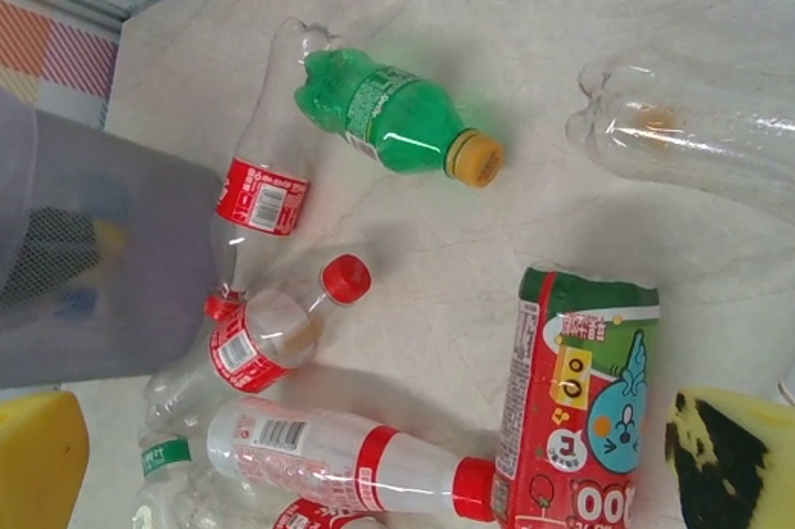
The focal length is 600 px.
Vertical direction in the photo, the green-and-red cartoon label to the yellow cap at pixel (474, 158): up.
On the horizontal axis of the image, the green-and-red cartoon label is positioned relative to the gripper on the right.
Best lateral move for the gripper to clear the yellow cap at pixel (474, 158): left.
